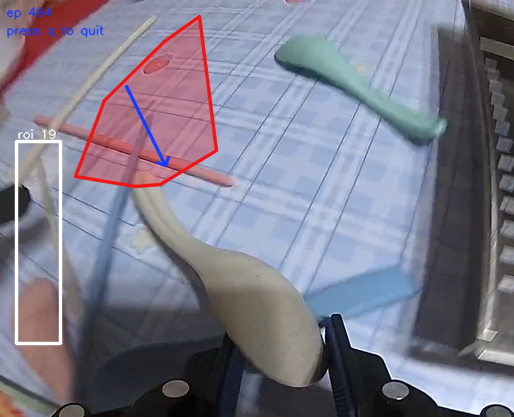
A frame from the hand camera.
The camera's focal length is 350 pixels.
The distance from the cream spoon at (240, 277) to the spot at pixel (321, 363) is 3.9cm.
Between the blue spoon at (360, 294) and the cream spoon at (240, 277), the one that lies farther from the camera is the blue spoon.
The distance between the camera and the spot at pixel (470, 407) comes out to 10.9cm.
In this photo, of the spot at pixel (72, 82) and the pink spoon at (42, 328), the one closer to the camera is the pink spoon at (42, 328).
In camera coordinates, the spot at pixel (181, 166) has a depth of 20.4cm.
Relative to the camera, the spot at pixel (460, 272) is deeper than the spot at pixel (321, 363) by 4.5cm.
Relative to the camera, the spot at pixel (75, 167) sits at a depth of 22.9cm.
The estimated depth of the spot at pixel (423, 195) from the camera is 16.9cm.
